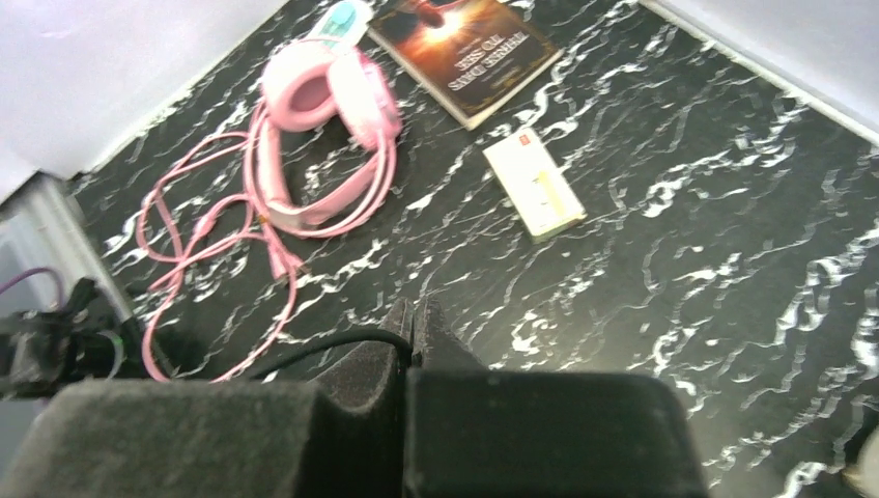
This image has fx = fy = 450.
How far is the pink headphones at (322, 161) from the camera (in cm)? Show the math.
True size ≈ 20.0 cm
Endpoints: (312, 236), (338, 53)
Size in the image = √((338 - 312)² + (236 - 53)²) = 185 px
Depth = focal length × true size / size in the image = 450 × 20.0 / 185 = 48.6 cm
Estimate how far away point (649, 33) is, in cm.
51.6
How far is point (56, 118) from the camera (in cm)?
61.0
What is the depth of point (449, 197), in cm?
50.9
